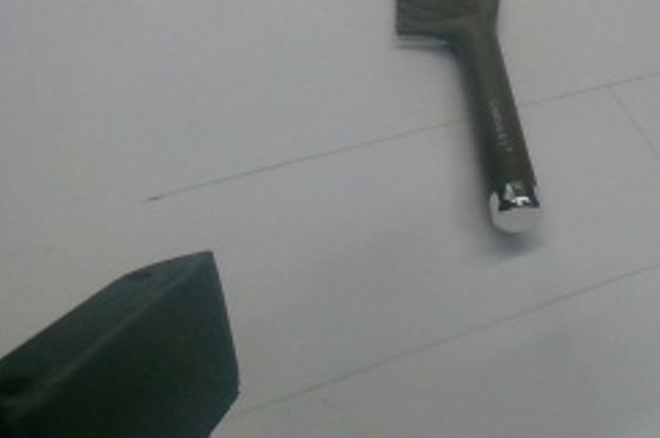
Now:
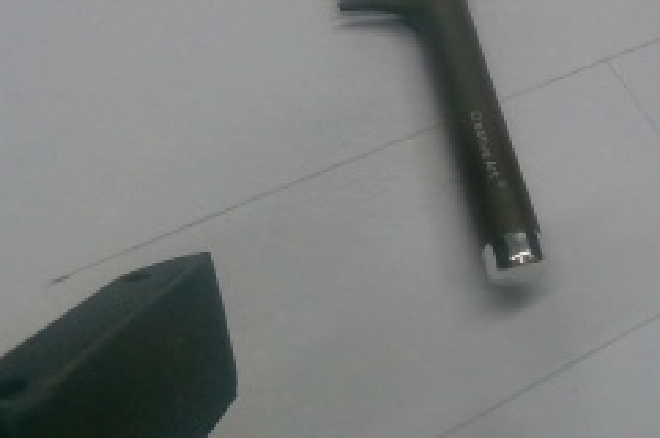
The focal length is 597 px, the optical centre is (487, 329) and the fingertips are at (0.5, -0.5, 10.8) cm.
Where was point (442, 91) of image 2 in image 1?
[470, 91]
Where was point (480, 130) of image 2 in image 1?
[496, 113]
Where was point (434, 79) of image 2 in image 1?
[466, 88]
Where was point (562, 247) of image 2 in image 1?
[556, 213]
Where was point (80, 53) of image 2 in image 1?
[193, 50]
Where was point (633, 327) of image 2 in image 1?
[613, 278]
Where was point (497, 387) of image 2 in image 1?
[490, 310]
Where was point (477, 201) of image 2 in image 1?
[489, 164]
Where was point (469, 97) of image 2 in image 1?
[490, 92]
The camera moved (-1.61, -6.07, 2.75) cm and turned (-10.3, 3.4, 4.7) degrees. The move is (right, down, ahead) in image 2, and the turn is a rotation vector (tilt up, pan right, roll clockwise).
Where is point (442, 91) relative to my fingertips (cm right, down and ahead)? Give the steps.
In image 1: (470, 91)
Lens distortion: small
With the camera's turn undone = (470, 91) rotated by (10.3, -3.4, -4.7) degrees = (405, -42)
Shift in y = -42 - 91 = -133 px
Pixels from centre = -42 - 329 = -371 px
Depth = (focal length * move down - pixels from centre * move ahead) / shift = (597 * (-6.07) - (-371) * 2.75) / (-133) = (-3623.79 - (-1020.25)) / (-133) = -2603.54 / (-133) = 19.6 cm
Right of the camera = (x - centre x) * depth / focal length = (442 - 487) * 19.6 / 597 = -1.5 cm
Down from the camera = (y - centre y) * depth / focal length = (91 - 329) * 19.6 / 597 = -7.8 cm
From the fingertips = (right, down, depth) - fingertips = (-1.5, -7.8, 19.6) - (0.5, -0.5, 10.8) = (-2.0, -7.3, 8.8) cm
Would the fingertips close on that exact spot? no
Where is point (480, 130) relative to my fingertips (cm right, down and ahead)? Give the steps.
In image 1: (496, 113)
Lens distortion: small
With the camera's turn undone = (496, 113) rotated by (10.3, -3.4, -4.7) degrees = (436, -17)
Shift in y = -17 - 130 = -147 px
Pixels from centre = -17 - 329 = -346 px
Depth = (focal length * move down - pixels from centre * move ahead) / shift = (597 * (-6.07) - (-346) * 2.75) / (-147) = (-3623.79 - (-951.5)) / (-147) = -2672.29 / (-147) = 18.2 cm
Right of the camera = (x - centre x) * depth / focal length = (480 - 487) * 18.2 / 597 = -0.2 cm
Down from the camera = (y - centre y) * depth / focal length = (130 - 329) * 18.2 / 597 = -6.1 cm
From the fingertips = (right, down, depth) - fingertips = (-0.2, -6.1, 18.2) - (0.5, -0.5, 10.8) = (-0.7, -5.6, 7.4) cm
Would the fingertips close on that exact spot? no
